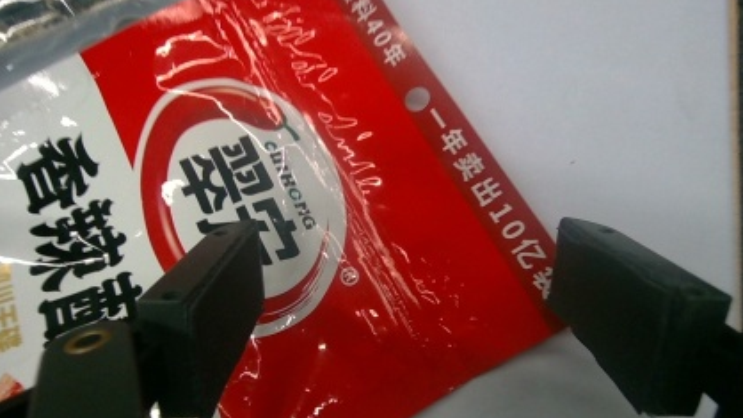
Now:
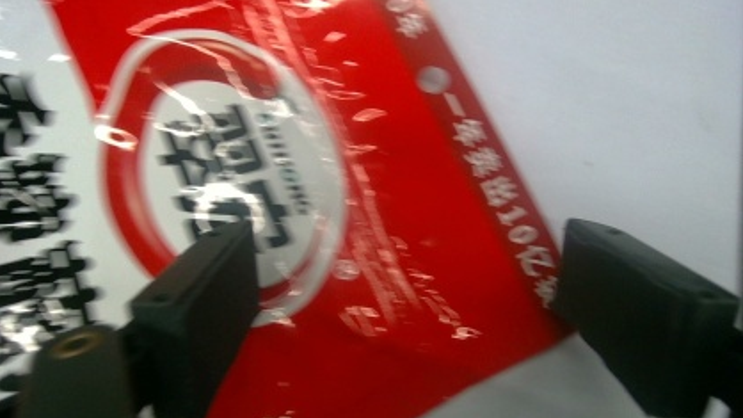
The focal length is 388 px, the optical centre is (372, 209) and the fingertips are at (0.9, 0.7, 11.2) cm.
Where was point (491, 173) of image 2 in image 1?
[479, 176]
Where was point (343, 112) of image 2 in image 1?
[339, 138]
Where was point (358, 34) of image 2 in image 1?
[348, 70]
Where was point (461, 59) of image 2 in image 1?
[442, 78]
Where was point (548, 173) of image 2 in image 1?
[535, 174]
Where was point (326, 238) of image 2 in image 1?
[329, 248]
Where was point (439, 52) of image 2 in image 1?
[422, 74]
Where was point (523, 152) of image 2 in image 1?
[509, 155]
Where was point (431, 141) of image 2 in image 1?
[420, 154]
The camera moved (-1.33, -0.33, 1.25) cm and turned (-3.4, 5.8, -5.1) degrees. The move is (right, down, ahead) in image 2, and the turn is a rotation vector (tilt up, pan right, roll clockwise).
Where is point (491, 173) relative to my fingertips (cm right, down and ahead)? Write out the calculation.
In image 1: (479, 176)
Lens distortion: small
With the camera's turn undone = (479, 176) rotated by (3.4, -5.8, 5.1) degrees = (442, 161)
Shift in x = 442 - 491 = -49 px
Pixels from centre = 442 - 372 = 70 px
Depth = (focal length × move right - pixels from centre × move ahead) / shift = (388 × (-1.33) - 70 × 1.25) / (-49) = (-516.04 - 87.5) / (-49) = -603.54 / (-49) = 12.3 cm
Right of the camera = (x - centre x) × depth / focal length = (491 - 372) × 12.3 / 388 = 3.8 cm
Down from the camera = (y - centre y) × depth / focal length = (173 - 209) × 12.3 / 388 = -1.1 cm
Offset = (right, down, depth) - fingertips = (3.8, -1.1, 12.3) - (0.9, 0.7, 11.2) = (2.9, -1.8, 1.1) cm
Between the fingers? no
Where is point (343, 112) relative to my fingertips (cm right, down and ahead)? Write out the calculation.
In image 1: (339, 138)
Lens distortion: small
With the camera's turn undone = (339, 138) rotated by (3.4, -5.8, 5.1) degrees = (306, 108)
Shift in x = 306 - 343 = -37 px
Pixels from centre = 306 - 372 = -66 px
Depth = (focal length × move right - pixels from centre × move ahead) / shift = (388 × (-1.33) - (-66) × 1.25) / (-37) = (-516.04 - (-82.5)) / (-37) = -433.54 / (-37) = 11.7 cm
Right of the camera = (x - centre x) × depth / focal length = (343 - 372) × 11.7 / 388 = -0.9 cm
Down from the camera = (y - centre y) × depth / focal length = (112 - 209) × 11.7 / 388 = -2.9 cm
Offset = (right, down, depth) - fingertips = (-0.9, -2.9, 11.7) - (0.9, 0.7, 11.2) = (-1.8, -3.6, 0.5) cm
Between the fingers? no
